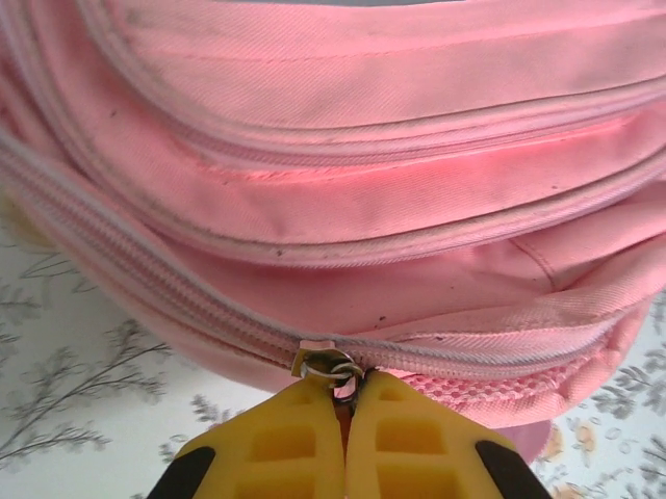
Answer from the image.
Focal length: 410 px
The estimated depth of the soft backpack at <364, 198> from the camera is 131 mm.
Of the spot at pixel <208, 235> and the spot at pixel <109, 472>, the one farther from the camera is the spot at pixel <109, 472>.
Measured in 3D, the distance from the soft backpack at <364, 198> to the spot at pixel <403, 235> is 17 mm.
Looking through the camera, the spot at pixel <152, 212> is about 114 mm away.
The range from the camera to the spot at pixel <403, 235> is 127 mm.
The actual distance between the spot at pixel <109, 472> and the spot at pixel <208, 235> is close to 98 mm.
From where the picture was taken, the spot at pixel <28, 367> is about 140 mm away.
